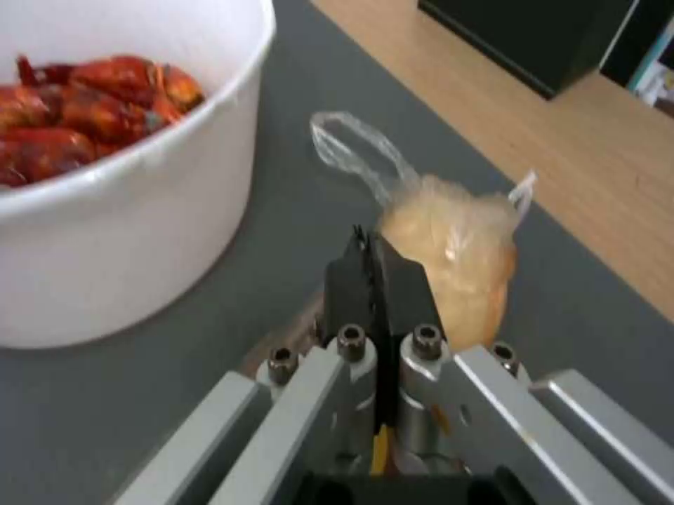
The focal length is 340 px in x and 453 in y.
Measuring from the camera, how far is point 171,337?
192 millimetres

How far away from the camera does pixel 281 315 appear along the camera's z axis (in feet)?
0.681

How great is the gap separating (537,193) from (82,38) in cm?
37.8

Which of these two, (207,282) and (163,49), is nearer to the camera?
(207,282)

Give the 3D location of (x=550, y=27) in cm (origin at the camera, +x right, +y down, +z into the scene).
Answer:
(21.4, -17.1, 34.4)

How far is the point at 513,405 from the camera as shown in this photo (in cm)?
6.8

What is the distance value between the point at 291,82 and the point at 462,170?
168 millimetres

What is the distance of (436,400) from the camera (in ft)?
0.288

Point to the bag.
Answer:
[453,263]

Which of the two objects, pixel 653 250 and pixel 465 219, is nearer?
pixel 465 219

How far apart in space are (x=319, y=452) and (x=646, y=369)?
9.73 inches

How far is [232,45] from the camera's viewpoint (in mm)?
230

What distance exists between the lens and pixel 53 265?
0.424 feet

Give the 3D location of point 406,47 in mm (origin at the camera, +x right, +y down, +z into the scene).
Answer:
(78, -180, 399)

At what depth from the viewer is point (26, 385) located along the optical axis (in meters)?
0.178

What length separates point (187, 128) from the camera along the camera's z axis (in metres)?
0.131

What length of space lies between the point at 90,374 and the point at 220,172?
0.362 feet

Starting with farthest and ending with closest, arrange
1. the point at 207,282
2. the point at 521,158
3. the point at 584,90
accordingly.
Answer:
the point at 584,90 > the point at 521,158 > the point at 207,282
